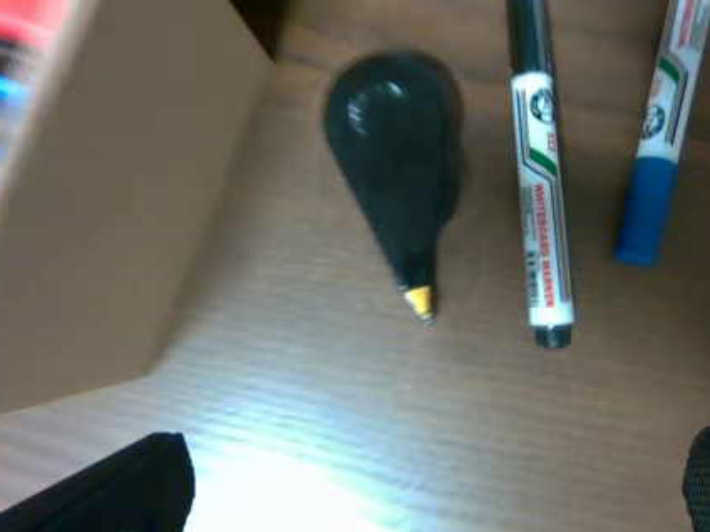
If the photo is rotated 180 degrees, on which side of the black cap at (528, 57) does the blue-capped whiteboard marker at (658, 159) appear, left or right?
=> Left.
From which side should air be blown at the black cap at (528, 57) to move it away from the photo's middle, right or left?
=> Left.
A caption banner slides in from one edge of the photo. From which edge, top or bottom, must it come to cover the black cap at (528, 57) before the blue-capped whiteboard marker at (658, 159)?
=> Top.
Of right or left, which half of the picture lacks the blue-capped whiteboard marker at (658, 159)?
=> Left.
